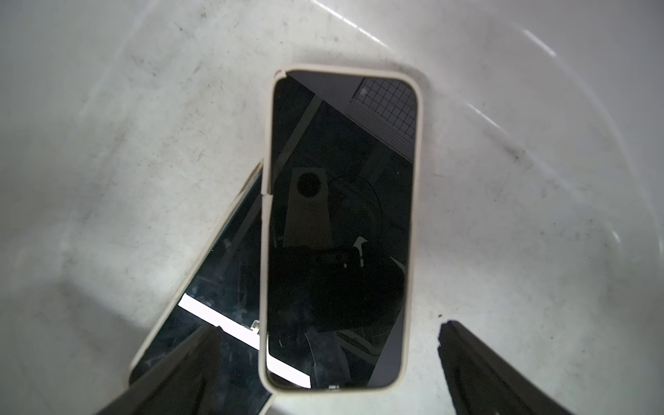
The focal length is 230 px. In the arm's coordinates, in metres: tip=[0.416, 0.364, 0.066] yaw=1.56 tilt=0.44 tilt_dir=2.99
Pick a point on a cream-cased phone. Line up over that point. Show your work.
Cream-cased phone: pixel (337, 230)
Where the gripper would land: (325, 300)
Error right in the picture ≈ 0.007 m
Error up in the picture ≈ 0.036 m
Picture right, in the arm's axes = (cos(yaw), sin(yaw)) = (cos(1.56), sin(1.56)) = (0.011, 1.000)
Picture up, in the arm's axes = (-sin(yaw), cos(yaw)) = (-1.000, 0.011)
Move = error right * picture right + error up * picture up = 0.007 * (0.011, 1.000) + 0.036 * (-1.000, 0.011) = (-0.036, 0.007) m
Target = tip + move = (0.416, 0.364) + (-0.036, 0.007) = (0.380, 0.371) m
Distance to move = sqrt((-0.036)^2 + 0.007^2) = 0.037 m
Already lined up (within 0.02 m)? 0.037 >= 0.02, so no
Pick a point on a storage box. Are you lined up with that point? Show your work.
Storage box: pixel (107, 144)
Where the gripper would land: (325, 300)
Error right in the picture ≈ -0.117 m
Error up in the picture ≈ 0.080 m
Picture right, in the arm's axes = (cos(yaw), sin(yaw)) = (cos(1.56), sin(1.56)) = (0.011, 1.000)
Picture up, in the arm's axes = (-sin(yaw), cos(yaw)) = (-1.000, 0.011)
Move = error right * picture right + error up * picture up = -0.117 * (0.011, 1.000) + 0.080 * (-1.000, 0.011) = (-0.081, -0.116) m
Target = tip + move = (0.416, 0.364) + (-0.081, -0.116) = (0.335, 0.248) m
Distance to move = sqrt((-0.081)^2 + (-0.116)^2) = 0.141 m
Lined up (within 0.02 m)? 0.141 >= 0.02, so no
